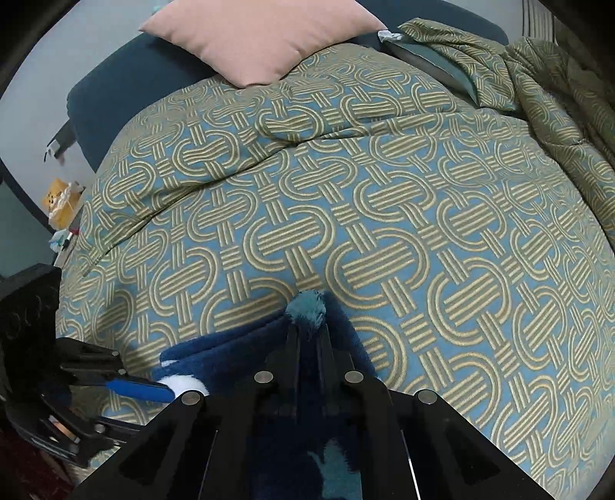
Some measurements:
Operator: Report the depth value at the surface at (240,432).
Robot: 5.3 centimeters.
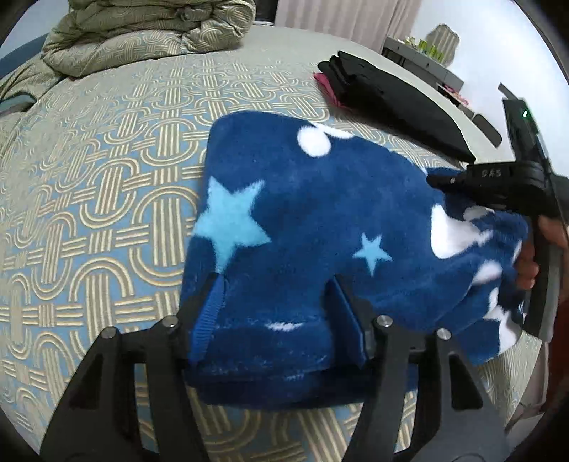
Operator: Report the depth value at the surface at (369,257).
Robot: 12.4 centimeters.
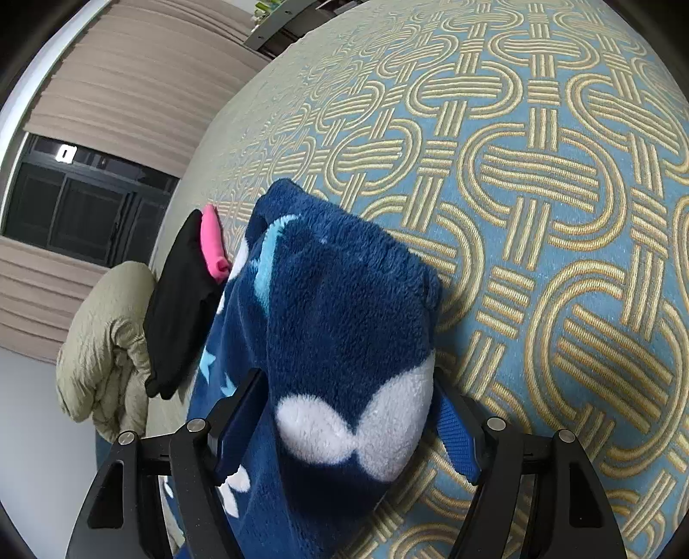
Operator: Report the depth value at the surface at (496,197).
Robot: 10.4 centimeters.
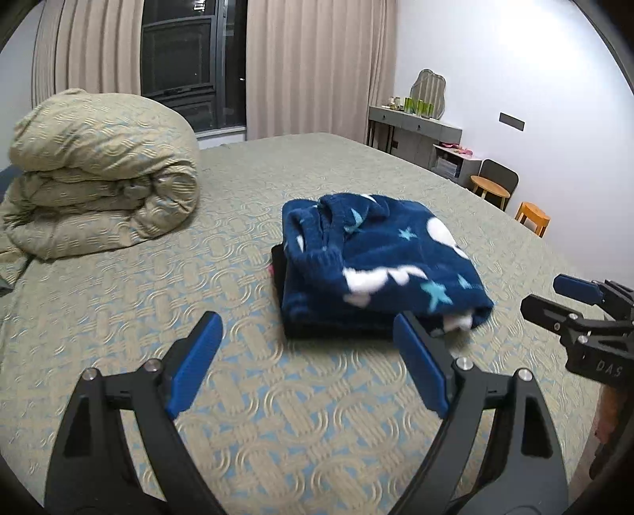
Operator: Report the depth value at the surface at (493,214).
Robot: 66.0 centimeters.
